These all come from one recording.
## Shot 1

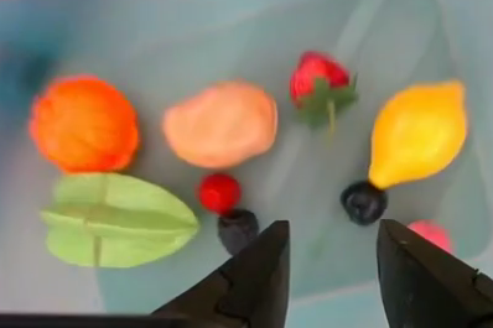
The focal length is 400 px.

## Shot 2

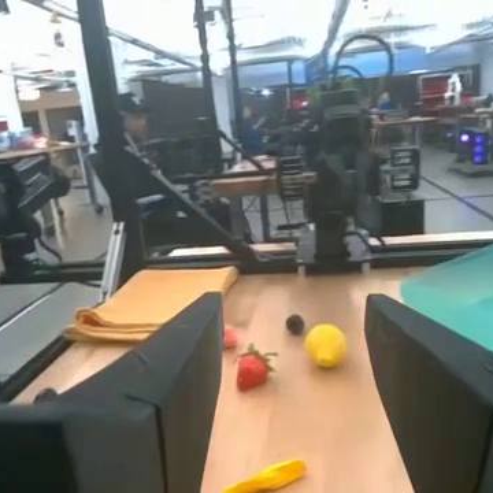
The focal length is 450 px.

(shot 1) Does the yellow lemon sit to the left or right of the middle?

right

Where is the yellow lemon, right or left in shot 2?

right

